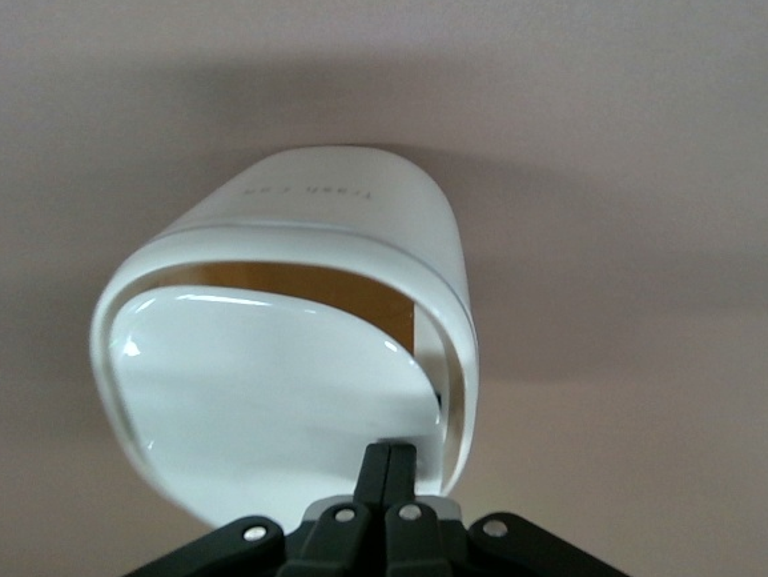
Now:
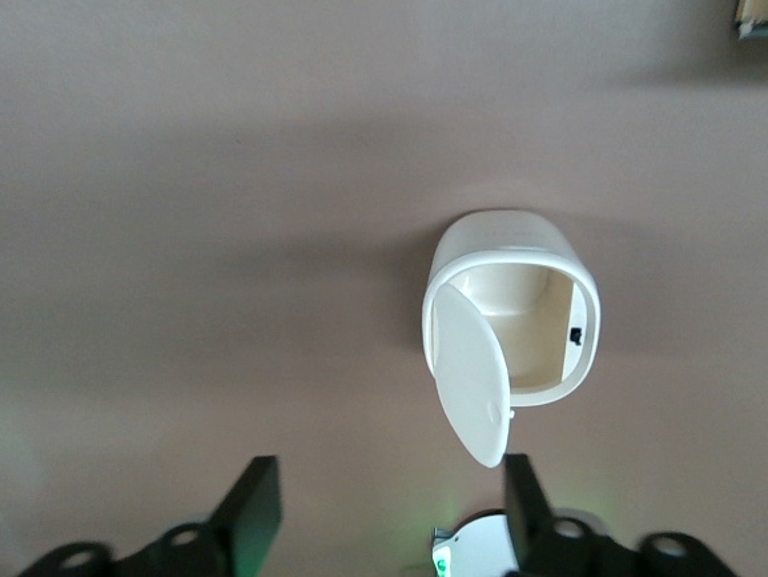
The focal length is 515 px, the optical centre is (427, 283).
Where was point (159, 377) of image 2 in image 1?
out of view
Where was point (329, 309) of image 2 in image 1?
[76, 315]
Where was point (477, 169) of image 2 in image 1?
[284, 70]
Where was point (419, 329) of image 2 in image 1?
hidden
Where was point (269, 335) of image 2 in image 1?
out of view
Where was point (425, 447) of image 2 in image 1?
hidden
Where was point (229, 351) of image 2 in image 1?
out of view
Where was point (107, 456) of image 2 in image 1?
out of view
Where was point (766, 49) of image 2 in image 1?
out of view
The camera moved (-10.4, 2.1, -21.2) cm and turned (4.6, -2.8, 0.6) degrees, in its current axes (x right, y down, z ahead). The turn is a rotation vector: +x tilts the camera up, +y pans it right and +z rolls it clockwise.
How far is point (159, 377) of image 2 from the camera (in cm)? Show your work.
Same point in image 1: out of view, so can't triangulate
Estimated depth ≈ 59.9 cm
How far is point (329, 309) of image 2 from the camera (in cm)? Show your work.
Same point in image 1: (76, 315)
Lens distortion: small
Without the rotation = (76, 315) rotated by (-4.6, 2.8, -0.6) degrees = (110, 359)
Shift in x = 110 - 329 = -219 px
Pixels from centre = 110 - 427 = -317 px
Depth = (focal length · move right - pixels from centre · move ahead) / shift = (515 · (-10.4) - (-317) · (-21.2)) / (-219) = (-5356 - 6720.4) / (-219) = -12076.4 / (-219) = 55.1 cm
